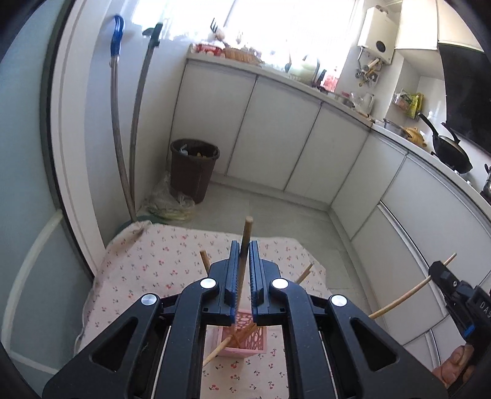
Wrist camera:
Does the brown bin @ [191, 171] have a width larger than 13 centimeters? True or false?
True.
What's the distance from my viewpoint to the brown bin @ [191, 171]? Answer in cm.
87.2 centimeters.
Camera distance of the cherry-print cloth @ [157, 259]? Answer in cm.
40.4 centimeters.
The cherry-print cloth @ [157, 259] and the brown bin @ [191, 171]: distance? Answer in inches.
21.6 inches.
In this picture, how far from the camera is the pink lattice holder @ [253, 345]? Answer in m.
0.253 meters.
